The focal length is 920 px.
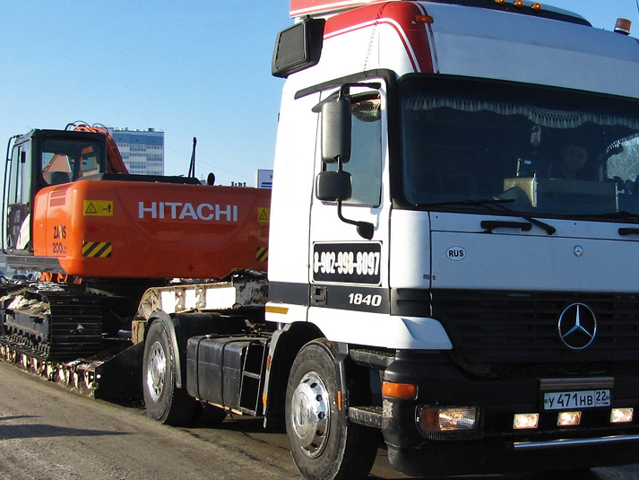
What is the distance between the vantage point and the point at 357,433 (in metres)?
6.04

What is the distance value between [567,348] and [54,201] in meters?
8.12

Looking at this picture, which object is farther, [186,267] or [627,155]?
[186,267]

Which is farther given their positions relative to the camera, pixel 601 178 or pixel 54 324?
pixel 54 324

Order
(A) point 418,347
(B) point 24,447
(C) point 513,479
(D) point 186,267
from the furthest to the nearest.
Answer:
(D) point 186,267 > (B) point 24,447 > (C) point 513,479 > (A) point 418,347

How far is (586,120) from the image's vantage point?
6107 millimetres

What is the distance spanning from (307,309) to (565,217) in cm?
196

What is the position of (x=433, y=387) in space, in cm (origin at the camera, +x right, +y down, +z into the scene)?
(66, 85, 535)

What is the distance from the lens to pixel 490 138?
580 centimetres

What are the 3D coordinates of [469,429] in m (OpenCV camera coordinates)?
(0.88, 1.11, 5.41)

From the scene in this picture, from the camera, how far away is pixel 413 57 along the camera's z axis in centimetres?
583

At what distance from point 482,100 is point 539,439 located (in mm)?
2146

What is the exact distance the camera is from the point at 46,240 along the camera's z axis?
40.7ft

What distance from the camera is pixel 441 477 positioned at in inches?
271

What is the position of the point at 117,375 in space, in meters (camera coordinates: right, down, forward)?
(-2.26, 1.52, 10.74)

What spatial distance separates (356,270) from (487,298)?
927 mm

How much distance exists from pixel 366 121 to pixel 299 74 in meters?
1.41

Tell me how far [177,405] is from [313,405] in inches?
122

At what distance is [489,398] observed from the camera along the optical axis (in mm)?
5427

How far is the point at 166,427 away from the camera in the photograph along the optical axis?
9.20m

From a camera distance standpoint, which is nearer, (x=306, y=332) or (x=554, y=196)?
(x=554, y=196)

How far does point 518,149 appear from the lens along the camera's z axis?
19.2 feet

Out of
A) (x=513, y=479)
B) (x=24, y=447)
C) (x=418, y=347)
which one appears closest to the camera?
(x=418, y=347)
